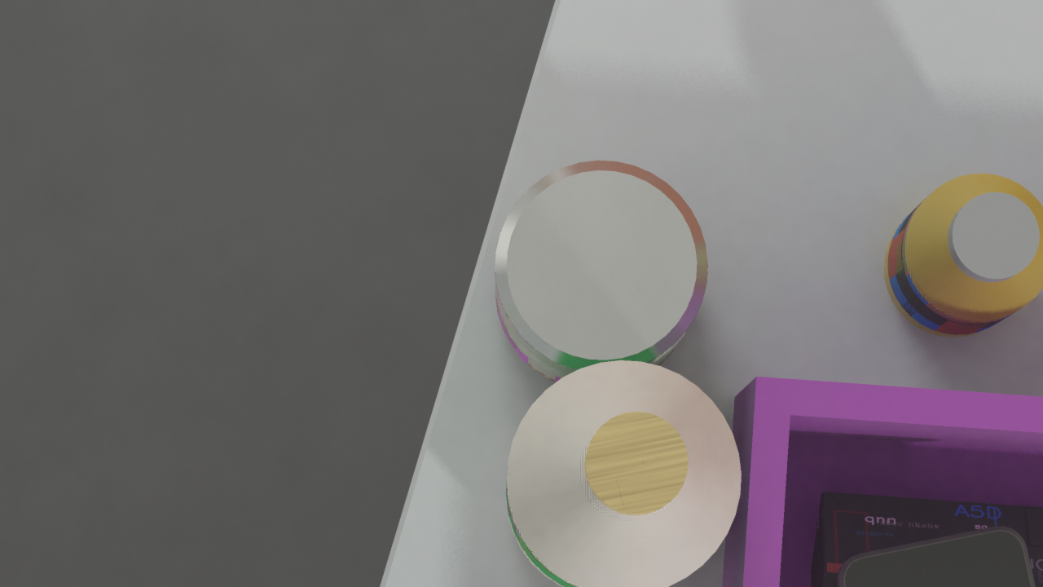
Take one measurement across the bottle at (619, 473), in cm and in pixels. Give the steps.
True size ≈ 7.5 cm
Endpoints: (507, 473), (741, 473)
Apparent size = 741 − 507 = 234 px
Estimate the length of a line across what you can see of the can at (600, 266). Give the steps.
True size ≈ 7.4 cm
Endpoints: (494, 283), (706, 250)
Apparent size = √((706 − 494)² + (283 − 250)²) = 215 px
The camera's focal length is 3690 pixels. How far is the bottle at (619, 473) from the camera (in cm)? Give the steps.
Depth = focal length × true size / apparent size = 3690 × 7.5 / 234 = 118.3 cm
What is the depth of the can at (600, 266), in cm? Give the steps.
Depth = focal length × true size / apparent size = 3690 × 7.4 / 215 = 127.0 cm
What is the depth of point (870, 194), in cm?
139.1
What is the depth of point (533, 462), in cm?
117.6
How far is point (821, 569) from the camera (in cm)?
132.7
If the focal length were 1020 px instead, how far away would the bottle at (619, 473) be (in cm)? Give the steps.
Depth = focal length × true size / apparent size = 1020 × 7.5 / 234 = 32.7 cm
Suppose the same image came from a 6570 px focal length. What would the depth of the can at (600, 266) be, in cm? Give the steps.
Depth = focal length × true size / apparent size = 6570 × 7.4 / 215 = 226.1 cm
